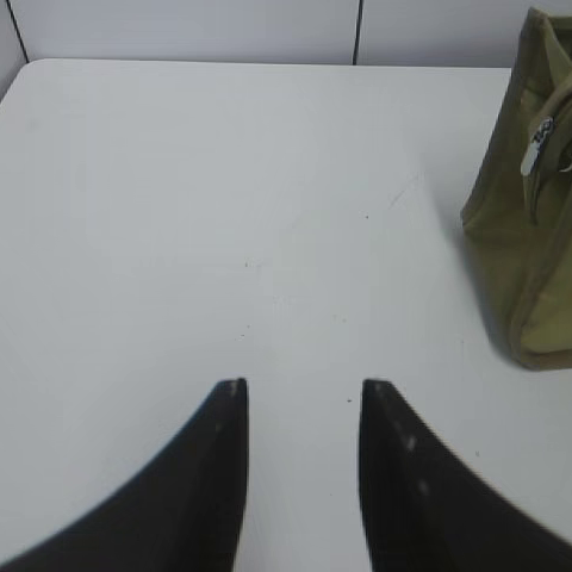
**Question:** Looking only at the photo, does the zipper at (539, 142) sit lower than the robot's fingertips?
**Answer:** No.

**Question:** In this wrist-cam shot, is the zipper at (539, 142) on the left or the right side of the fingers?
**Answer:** Right.

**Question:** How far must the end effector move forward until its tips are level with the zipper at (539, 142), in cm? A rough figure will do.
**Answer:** About 27 centimeters.

